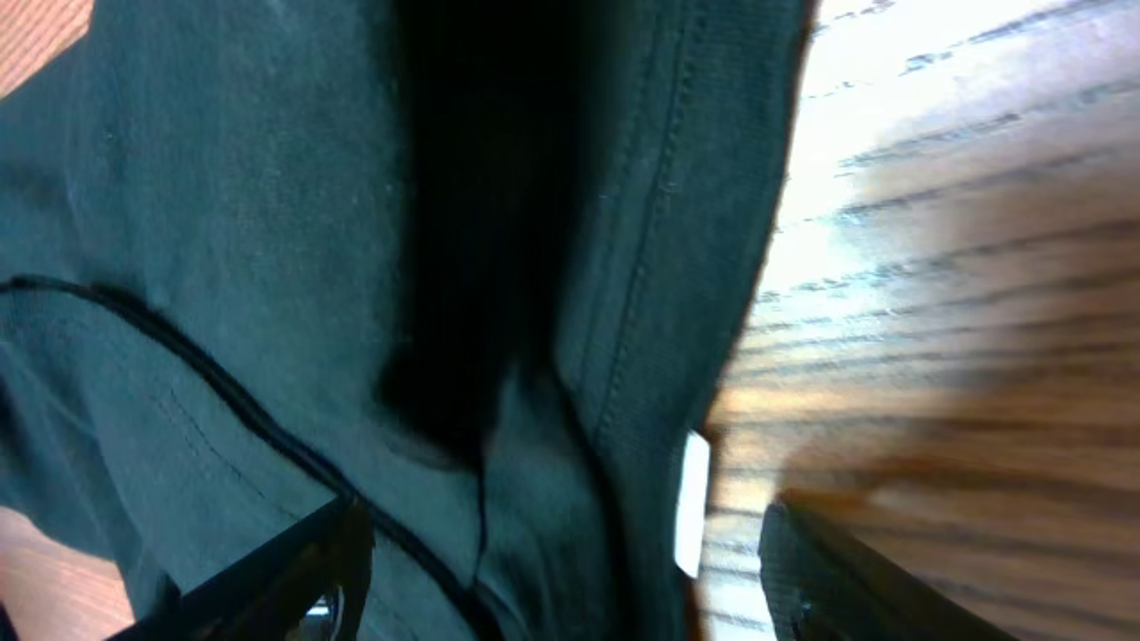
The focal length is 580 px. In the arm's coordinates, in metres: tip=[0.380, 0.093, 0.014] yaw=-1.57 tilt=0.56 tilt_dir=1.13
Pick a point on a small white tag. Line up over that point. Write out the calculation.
Small white tag: at (695, 469)
Going straight down, the gripper lands at: (601, 494)
Offset right in the picture ≈ 0.014 m
Offset up in the picture ≈ 0.005 m
Picture right, in the arm's axes = (cos(yaw), sin(yaw)) = (cos(-1.57), sin(-1.57)) = (0.001, -1.000)
Picture up, in the arm's axes = (-sin(yaw), cos(yaw)) = (1.000, 0.001)
Move = offset right * picture right + offset up * picture up = 0.014 * (0.001, -1.000) + 0.005 * (1.000, 0.001) = (0.005, -0.014) m
Target = tip + move = (0.380, 0.093) + (0.005, -0.014) = (0.385, 0.079) m
Distance to move = sqrt(0.005^2 + (-0.014)^2) = 0.015 m
Already lined up (within 0.02 m)? 0.015 < 0.02, so yes
